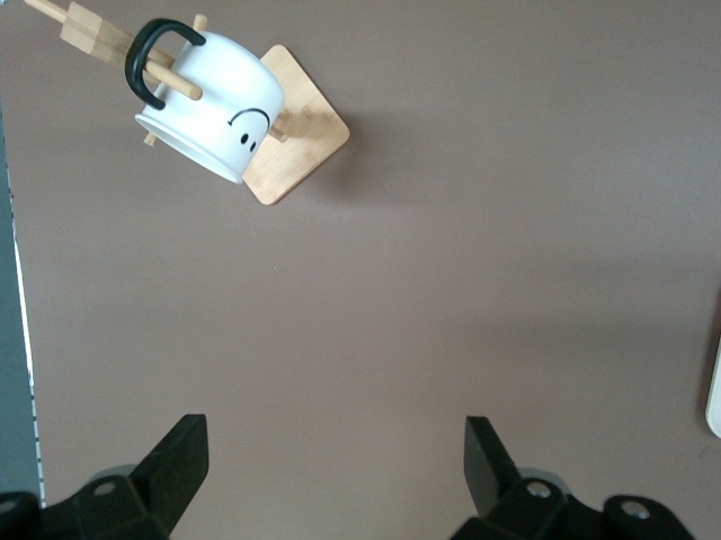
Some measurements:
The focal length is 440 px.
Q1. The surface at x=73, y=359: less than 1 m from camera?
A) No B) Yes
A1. B

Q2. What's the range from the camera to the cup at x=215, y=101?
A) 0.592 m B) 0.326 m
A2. B

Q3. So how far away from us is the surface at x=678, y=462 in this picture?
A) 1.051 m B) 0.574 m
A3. B

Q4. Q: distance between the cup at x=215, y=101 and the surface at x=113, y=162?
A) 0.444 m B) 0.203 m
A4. A

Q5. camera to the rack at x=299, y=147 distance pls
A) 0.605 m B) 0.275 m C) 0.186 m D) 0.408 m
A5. A

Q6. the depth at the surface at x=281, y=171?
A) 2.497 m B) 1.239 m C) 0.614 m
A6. C

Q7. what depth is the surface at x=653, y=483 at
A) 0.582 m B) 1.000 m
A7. A

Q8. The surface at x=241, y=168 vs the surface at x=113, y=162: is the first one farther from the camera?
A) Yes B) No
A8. B

